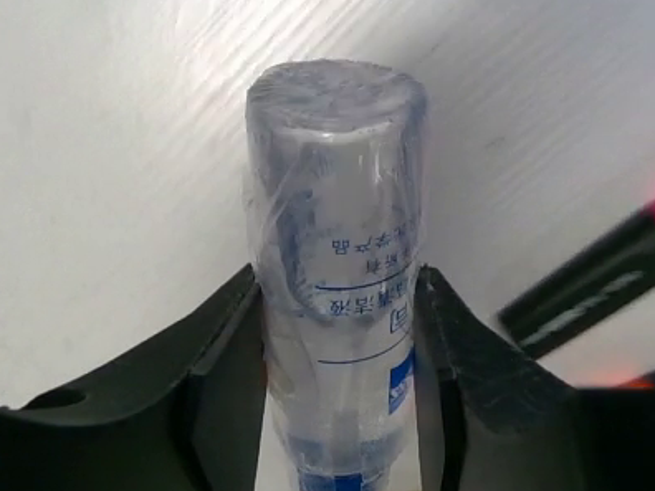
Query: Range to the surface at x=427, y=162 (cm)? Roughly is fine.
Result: 24 cm
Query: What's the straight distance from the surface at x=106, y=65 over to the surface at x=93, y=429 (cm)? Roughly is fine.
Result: 20 cm
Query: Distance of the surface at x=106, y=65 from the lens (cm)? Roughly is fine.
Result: 23 cm
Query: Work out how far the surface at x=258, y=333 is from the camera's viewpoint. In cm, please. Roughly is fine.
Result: 13 cm
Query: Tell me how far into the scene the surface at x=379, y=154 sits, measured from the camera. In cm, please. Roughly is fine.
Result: 11 cm
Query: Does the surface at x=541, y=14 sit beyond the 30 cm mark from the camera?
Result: no
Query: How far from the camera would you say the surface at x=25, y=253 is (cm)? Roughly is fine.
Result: 25 cm
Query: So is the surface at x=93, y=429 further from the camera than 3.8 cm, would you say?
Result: yes
